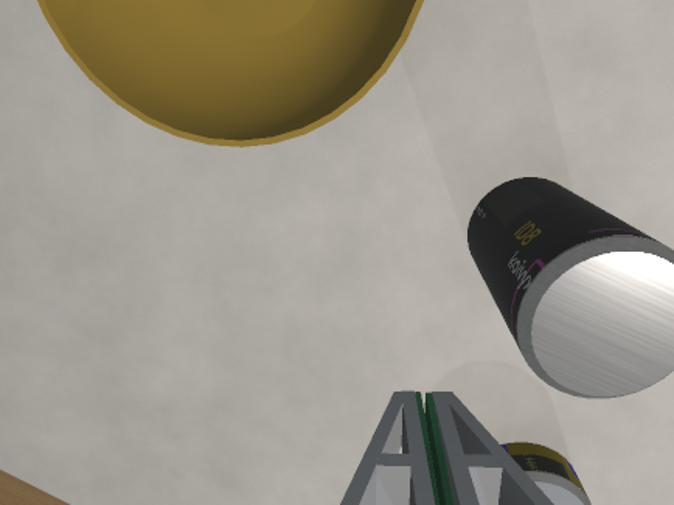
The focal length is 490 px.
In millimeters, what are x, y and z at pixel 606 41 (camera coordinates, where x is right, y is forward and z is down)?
(141, 250, -110)

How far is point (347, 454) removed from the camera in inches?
13.83

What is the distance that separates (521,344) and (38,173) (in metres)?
0.291

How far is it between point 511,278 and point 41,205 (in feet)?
0.926

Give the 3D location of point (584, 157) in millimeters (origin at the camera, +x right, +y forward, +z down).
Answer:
(139, 270, -53)

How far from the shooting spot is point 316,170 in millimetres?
286

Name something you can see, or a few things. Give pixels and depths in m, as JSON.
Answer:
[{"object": "can", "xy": [584, 289], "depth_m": 0.168}]

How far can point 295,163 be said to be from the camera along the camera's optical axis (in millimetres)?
286

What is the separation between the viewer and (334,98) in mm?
229

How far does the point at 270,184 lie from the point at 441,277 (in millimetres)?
119

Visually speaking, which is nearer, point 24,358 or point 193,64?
point 193,64

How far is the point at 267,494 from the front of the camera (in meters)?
0.370

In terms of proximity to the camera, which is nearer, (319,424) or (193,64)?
(193,64)

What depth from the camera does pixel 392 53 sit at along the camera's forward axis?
0.205 meters

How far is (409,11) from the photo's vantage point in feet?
0.664

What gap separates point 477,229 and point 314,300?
11.3 cm

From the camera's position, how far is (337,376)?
13.02 inches
